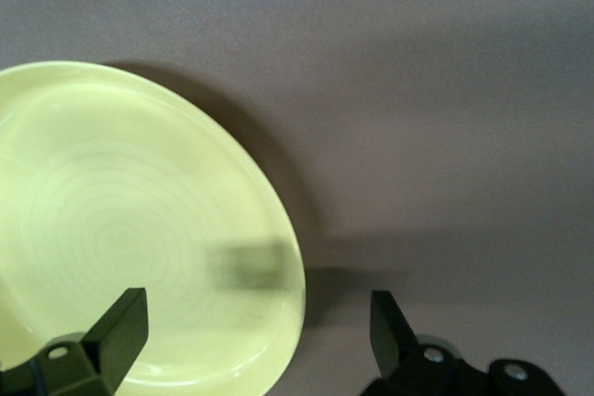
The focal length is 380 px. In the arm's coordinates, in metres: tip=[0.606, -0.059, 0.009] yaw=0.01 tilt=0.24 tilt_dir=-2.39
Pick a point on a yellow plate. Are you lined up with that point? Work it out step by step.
Yellow plate: at (120, 228)
Where the gripper would land: (266, 292)
Offset right in the image ≈ -0.069 m
Offset up in the image ≈ 0.026 m
Image right, in the arm's axes = (cos(yaw), sin(yaw)) = (cos(0.01), sin(0.01)) = (1.000, 0.010)
Image up, in the arm's axes = (-sin(yaw), cos(yaw)) = (-0.010, 1.000)
Move = offset right × image right + offset up × image up = -0.069 × (1.000, 0.010) + 0.026 × (-0.010, 1.000) = (-0.069, 0.025) m
New position = tip + move = (0.606, -0.059) + (-0.069, 0.025) = (0.537, -0.034) m
Length of the move = √((-0.069)² + 0.025²) = 0.073 m
Lined up (within 0.02 m)? 0.073 ≥ 0.02, so no
